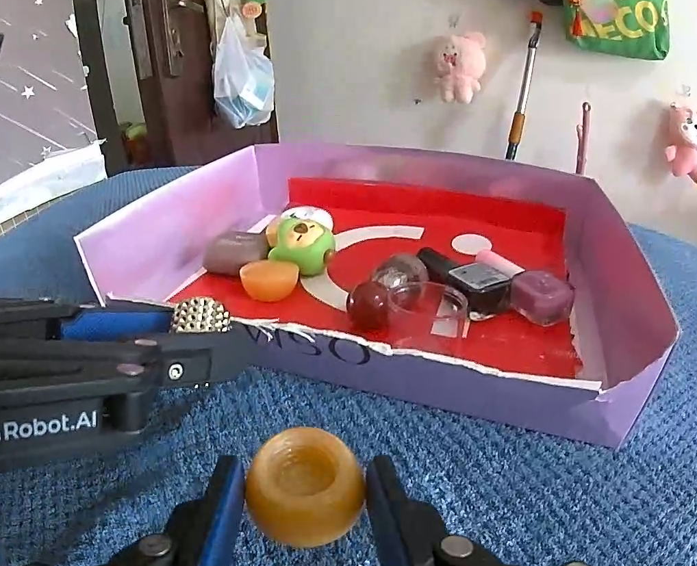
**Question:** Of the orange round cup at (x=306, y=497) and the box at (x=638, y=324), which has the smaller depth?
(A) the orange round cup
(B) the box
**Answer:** A

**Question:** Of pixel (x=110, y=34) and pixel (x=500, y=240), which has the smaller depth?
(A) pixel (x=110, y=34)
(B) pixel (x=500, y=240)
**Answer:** B

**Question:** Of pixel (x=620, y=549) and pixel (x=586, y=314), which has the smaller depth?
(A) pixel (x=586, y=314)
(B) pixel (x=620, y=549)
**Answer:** B

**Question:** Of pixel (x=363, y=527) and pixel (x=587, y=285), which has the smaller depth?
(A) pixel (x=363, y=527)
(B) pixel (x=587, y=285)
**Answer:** A

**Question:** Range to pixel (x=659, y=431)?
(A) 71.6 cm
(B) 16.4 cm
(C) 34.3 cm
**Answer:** B

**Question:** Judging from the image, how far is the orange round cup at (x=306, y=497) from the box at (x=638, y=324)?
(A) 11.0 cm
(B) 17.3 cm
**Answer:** B

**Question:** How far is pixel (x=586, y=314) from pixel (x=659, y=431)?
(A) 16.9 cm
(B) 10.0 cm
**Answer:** B

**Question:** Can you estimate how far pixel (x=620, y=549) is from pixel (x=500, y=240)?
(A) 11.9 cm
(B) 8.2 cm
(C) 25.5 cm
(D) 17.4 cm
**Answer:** C

